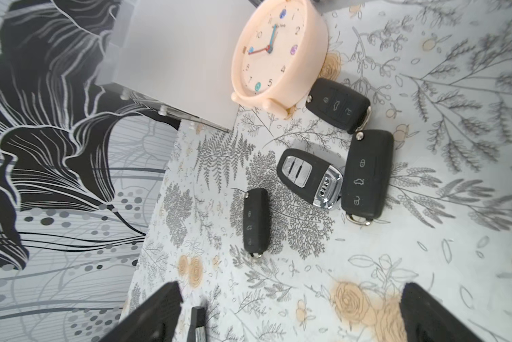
> The clock is the goal: which vertical direction on screen gets the lone key there? Answer in JSON.
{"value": "up"}
> with the clock stationary, does the gripper need to move left to line up with it? Answer in JSON.
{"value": true}
> gripper too close to the lone key. which way should it move sideways, left or right? Answer in JSON.
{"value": "right"}
